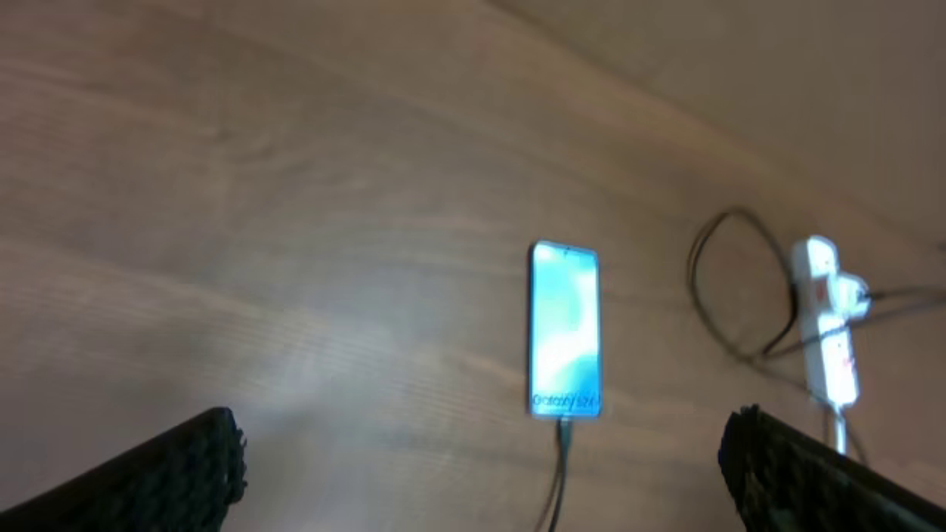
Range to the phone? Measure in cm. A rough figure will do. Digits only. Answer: 46
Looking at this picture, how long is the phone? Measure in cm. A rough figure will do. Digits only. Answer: 16
